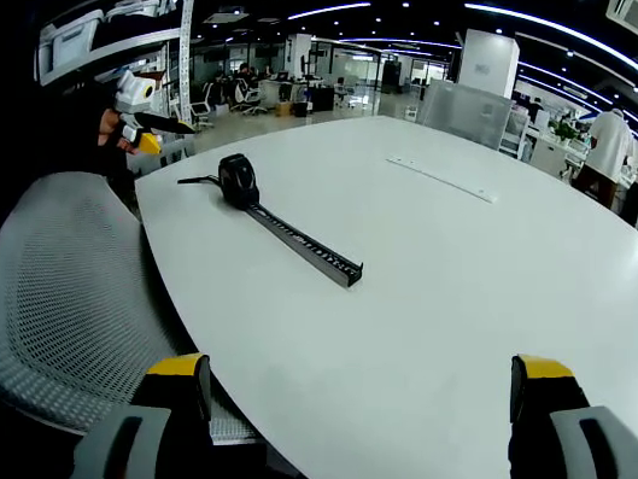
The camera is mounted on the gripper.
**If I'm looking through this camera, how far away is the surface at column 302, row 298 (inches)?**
About 11.4in from the camera.

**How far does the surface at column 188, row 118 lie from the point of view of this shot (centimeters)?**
It's roughly 101.6cm from the lens.

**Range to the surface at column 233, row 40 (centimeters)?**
Roughly 476.7cm from the viewpoint.

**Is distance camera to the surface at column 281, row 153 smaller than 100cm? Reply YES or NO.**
YES

